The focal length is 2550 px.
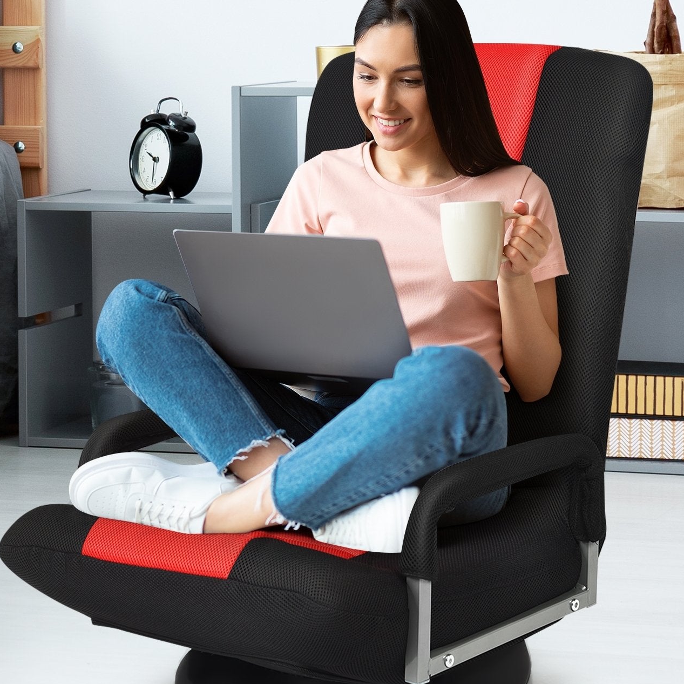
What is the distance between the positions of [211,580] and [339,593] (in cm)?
17

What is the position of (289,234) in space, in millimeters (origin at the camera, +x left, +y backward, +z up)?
(55, -2689, 114)

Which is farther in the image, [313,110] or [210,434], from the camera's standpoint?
[313,110]

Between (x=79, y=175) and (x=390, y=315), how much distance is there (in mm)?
4174

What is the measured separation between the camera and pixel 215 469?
3078 mm

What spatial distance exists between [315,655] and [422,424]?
0.85 feet

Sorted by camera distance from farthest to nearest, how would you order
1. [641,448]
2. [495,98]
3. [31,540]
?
[641,448] → [495,98] → [31,540]

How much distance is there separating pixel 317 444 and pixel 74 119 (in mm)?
4169

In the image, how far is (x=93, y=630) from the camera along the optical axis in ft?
12.4

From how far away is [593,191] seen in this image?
3.22 meters

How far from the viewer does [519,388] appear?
126 inches

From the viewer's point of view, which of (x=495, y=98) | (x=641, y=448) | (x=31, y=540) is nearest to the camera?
(x=31, y=540)

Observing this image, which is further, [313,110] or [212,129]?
[212,129]

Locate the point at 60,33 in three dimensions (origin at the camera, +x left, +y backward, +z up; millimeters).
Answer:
(740, -6712, 813)

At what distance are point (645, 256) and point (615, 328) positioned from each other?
9.89ft

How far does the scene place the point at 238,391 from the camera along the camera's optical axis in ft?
9.71

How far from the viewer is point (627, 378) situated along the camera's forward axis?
5676 millimetres

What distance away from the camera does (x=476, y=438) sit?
267cm

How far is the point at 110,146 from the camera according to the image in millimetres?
6745

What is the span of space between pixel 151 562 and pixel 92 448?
0.47 m

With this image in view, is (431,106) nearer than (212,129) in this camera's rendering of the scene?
Yes

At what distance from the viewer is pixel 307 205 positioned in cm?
340

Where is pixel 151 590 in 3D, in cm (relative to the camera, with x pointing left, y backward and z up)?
(20, -273, -27)
